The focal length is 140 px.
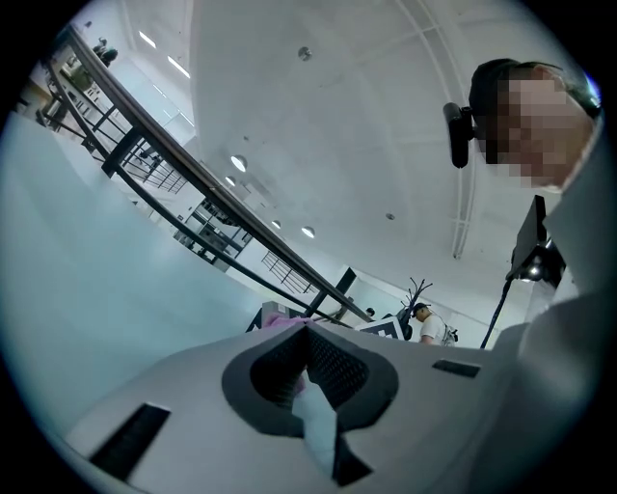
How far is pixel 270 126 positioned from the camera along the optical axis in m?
2.879

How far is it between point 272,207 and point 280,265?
248.4 cm

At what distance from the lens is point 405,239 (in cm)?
354.9

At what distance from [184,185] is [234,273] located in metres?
4.239

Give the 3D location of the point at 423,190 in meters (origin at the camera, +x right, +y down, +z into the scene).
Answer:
(2.206, -1.056, 2.272)

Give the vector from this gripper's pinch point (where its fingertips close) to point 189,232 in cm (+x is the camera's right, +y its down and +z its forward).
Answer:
(-52.5, -11.3, 42.3)

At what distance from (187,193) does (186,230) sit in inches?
254.89

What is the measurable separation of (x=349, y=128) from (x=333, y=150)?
607 millimetres

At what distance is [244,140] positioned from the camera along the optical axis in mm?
3482

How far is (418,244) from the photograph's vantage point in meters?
3.370

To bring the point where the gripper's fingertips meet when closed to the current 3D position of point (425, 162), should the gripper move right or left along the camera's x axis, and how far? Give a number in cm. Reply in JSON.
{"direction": "right", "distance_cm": 197.5}

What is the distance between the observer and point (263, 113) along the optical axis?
2578 mm

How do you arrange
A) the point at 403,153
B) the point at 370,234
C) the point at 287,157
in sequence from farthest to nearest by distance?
1. the point at 370,234
2. the point at 287,157
3. the point at 403,153

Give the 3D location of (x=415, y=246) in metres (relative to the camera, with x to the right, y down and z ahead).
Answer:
(2.951, 0.023, 3.482)

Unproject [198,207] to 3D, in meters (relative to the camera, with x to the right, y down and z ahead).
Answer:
(-4.915, -1.689, 5.520)

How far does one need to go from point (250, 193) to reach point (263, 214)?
1.071 m

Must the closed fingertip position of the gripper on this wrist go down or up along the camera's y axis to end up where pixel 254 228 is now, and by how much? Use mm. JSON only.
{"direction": "up", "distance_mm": 138}

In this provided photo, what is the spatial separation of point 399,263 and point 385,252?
0.563m

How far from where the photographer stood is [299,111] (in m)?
2.306

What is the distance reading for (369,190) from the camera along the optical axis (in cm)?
306.1

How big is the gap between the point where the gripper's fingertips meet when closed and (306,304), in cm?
98.5

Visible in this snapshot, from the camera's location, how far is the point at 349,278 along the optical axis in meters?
5.317

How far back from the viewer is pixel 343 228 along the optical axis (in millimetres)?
4656

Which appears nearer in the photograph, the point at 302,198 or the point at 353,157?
the point at 353,157

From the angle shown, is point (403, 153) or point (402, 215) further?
point (402, 215)

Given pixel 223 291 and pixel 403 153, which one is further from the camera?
pixel 403 153

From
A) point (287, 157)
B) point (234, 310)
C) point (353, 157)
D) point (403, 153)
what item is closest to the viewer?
point (234, 310)
